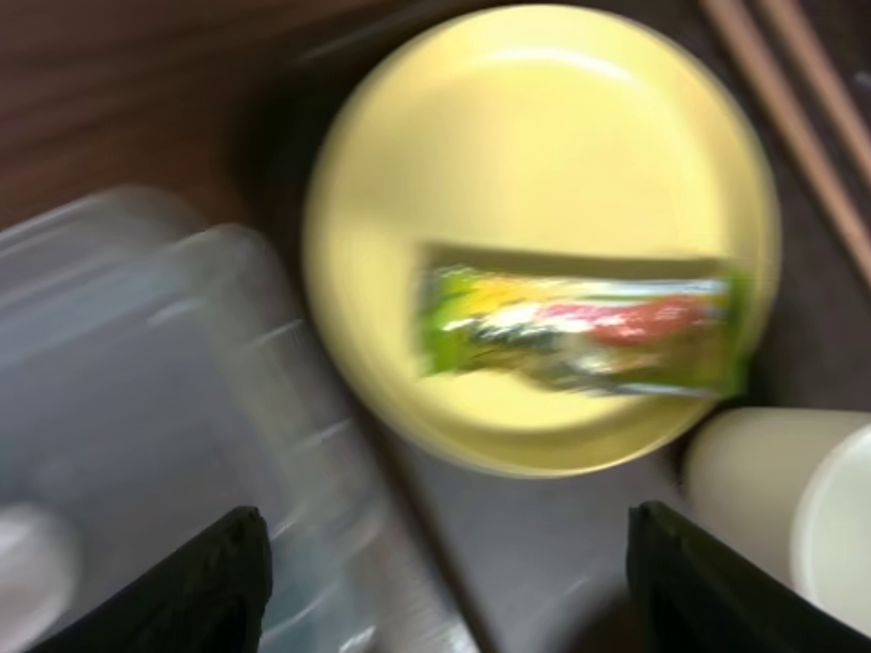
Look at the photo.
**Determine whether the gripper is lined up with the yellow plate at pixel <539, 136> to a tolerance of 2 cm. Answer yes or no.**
No

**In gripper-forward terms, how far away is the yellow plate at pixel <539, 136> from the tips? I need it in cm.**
Something like 18.9 cm.

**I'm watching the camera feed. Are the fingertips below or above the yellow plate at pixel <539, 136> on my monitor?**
The fingertips appear below the yellow plate at pixel <539, 136> in the frame.

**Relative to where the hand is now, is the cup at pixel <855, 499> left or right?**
Right for the cup at pixel <855, 499>.

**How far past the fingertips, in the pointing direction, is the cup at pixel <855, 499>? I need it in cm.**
10.7 cm.

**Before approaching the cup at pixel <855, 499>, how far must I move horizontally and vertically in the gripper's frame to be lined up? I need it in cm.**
You'd move 16.4 cm to the right and 9.0 cm down.

